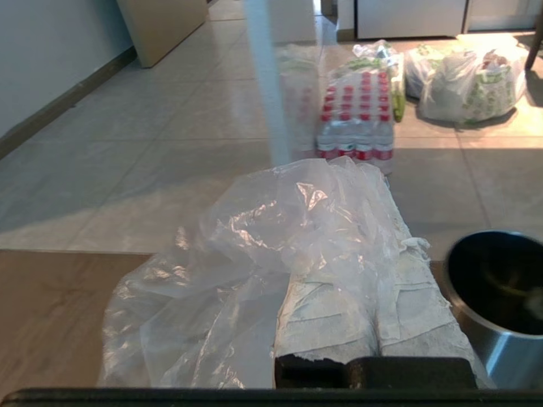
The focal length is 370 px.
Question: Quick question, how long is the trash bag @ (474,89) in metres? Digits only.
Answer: 0.38

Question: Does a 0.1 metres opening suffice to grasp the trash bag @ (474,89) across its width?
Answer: No

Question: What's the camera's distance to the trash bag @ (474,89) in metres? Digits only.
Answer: 1.35

